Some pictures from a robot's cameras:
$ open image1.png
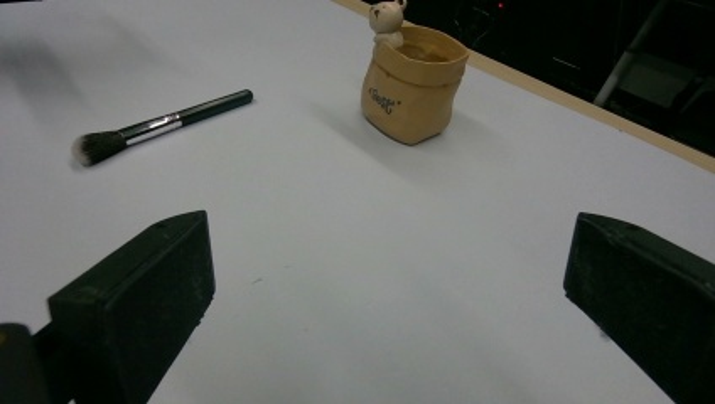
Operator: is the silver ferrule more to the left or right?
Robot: left
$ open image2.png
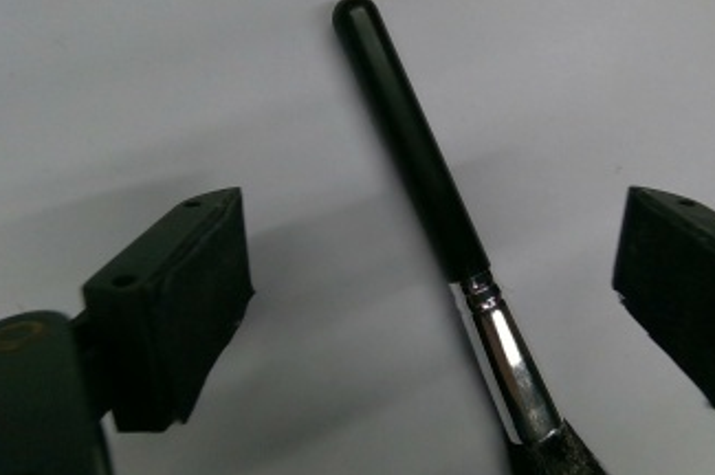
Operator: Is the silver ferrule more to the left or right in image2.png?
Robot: right
